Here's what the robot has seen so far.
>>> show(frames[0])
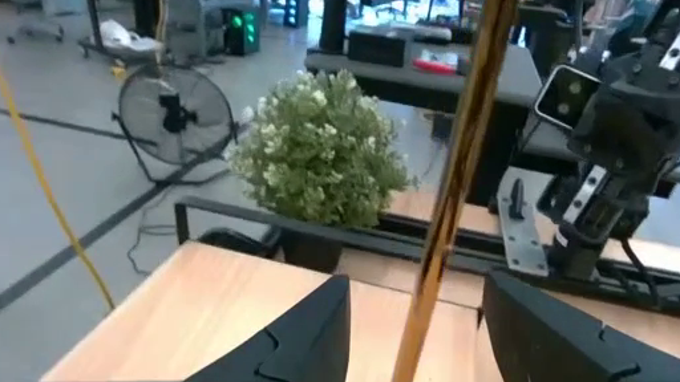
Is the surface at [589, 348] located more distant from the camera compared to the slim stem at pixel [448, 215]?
No.
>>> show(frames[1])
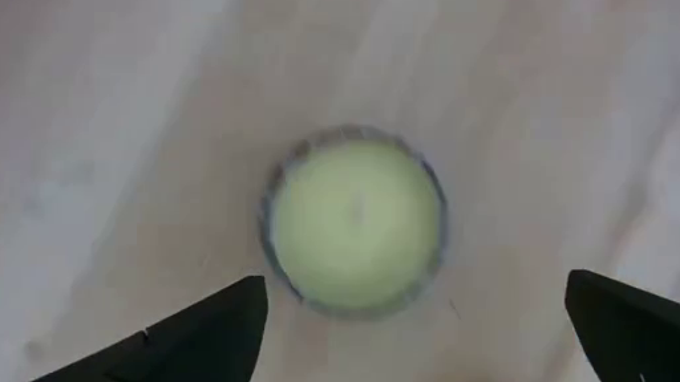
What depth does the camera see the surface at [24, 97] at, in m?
0.15
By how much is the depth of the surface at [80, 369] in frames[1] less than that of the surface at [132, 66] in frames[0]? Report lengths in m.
3.82
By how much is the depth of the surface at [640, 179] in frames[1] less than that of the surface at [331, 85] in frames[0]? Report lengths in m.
0.25
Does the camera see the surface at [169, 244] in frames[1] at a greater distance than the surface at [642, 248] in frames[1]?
No.
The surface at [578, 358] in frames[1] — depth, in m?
0.18
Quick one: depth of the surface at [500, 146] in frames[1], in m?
0.18
